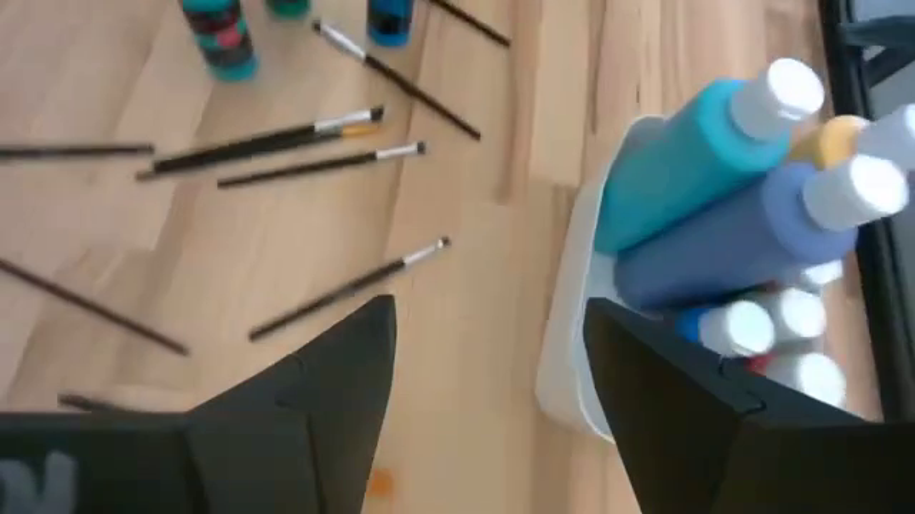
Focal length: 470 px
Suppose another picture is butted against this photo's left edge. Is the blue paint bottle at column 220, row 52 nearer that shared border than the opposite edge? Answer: yes
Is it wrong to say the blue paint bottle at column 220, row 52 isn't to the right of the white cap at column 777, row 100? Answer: no
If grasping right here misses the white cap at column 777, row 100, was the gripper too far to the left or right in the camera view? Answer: left
